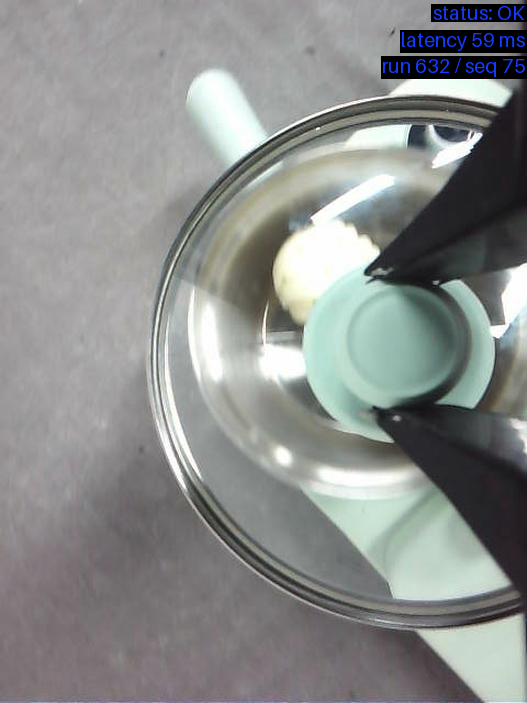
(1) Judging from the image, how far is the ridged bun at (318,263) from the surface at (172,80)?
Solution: Close to 31.2cm.
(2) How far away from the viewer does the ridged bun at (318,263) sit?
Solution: 18.2cm.
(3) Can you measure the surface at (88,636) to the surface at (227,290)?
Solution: Somewhere around 34.3cm.
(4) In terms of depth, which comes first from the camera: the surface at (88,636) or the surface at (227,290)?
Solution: The surface at (227,290) is the nearer one.
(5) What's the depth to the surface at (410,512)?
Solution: Its depth is about 27.8cm.
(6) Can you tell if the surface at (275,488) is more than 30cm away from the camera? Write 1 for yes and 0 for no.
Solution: 1
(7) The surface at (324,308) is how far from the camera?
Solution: Depth: 12.2cm.
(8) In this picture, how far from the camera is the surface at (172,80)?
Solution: 41.3cm or so.
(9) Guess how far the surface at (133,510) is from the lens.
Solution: Maybe 38.7cm.
